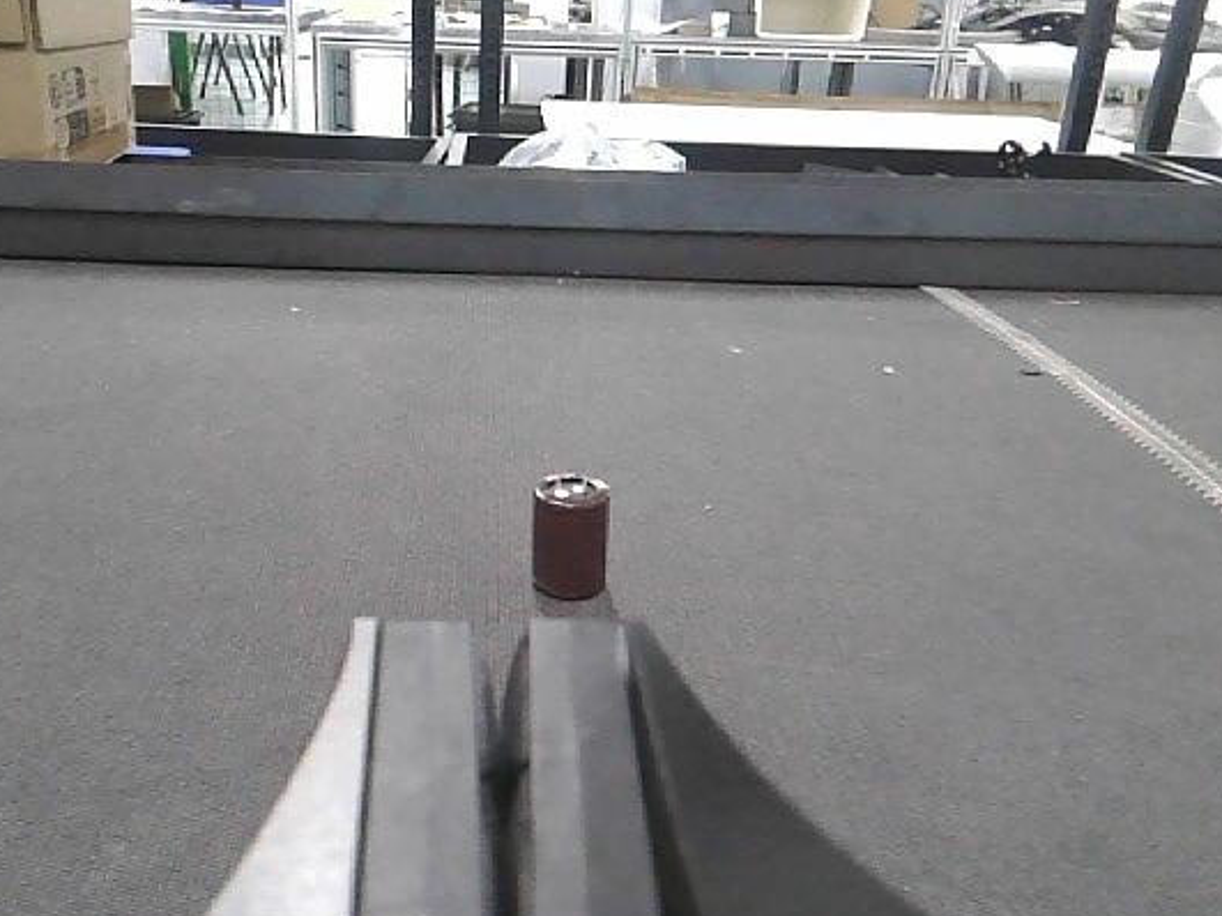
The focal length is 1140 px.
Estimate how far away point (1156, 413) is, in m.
0.673
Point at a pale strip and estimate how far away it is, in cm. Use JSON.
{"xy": [1124, 413], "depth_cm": 67.2}
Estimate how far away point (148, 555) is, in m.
0.468
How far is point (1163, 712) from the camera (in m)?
0.398
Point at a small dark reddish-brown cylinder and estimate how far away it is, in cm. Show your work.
Location: (571, 535)
Endpoints: (570, 475), (570, 599)
Span in pixels = 599 - 475 = 124 px
Real span ≈ 5.1 cm
Distance from the camera = focal length · real span / span in pixels = 1140 · 5.1 / 124 = 46.9 cm
